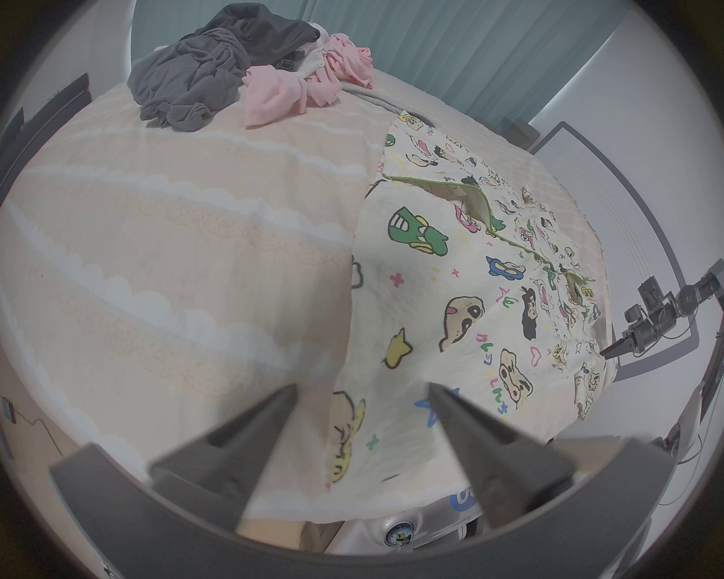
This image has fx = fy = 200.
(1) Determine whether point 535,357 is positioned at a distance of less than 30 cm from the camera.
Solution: yes
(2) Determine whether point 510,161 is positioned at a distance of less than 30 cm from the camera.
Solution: no
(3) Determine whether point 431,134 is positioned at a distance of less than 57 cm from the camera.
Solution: yes
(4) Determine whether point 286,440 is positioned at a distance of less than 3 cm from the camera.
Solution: no
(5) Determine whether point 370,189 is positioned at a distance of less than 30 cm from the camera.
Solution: yes
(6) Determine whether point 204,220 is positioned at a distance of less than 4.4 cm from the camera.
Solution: no
